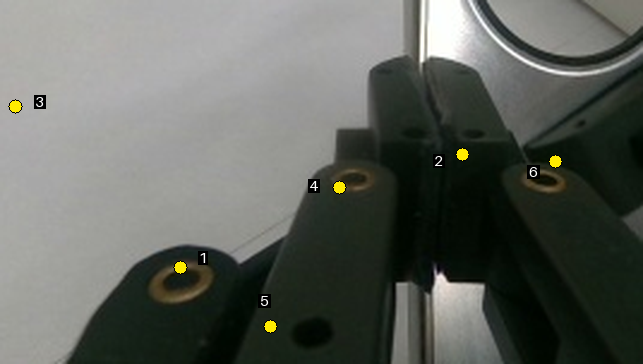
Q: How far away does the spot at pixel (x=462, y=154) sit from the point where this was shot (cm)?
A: 8.0 centimeters
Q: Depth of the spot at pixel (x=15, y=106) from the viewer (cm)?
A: 23.5 centimeters
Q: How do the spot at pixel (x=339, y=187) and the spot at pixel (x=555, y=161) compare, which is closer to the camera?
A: the spot at pixel (x=339, y=187)
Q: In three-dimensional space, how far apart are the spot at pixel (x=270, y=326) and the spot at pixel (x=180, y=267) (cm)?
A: 1.9 centimeters
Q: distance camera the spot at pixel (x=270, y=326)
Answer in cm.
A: 5.4 centimeters
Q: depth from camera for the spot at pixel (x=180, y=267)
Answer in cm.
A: 6.8 centimeters
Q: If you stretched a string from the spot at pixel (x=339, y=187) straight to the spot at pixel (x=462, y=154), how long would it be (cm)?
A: 2.0 centimeters
